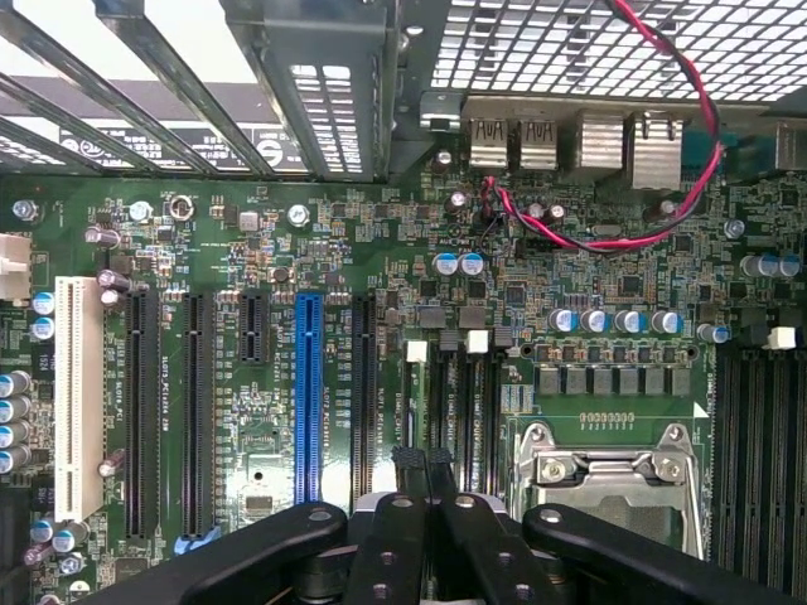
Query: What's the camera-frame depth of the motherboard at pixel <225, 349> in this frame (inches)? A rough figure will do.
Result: About 7 in
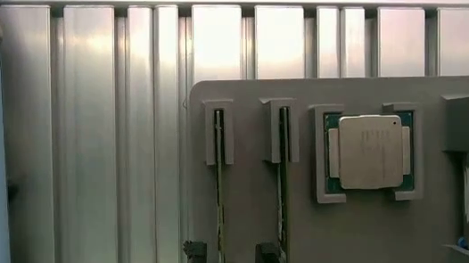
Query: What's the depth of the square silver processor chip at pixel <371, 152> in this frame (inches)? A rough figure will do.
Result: About 8 in
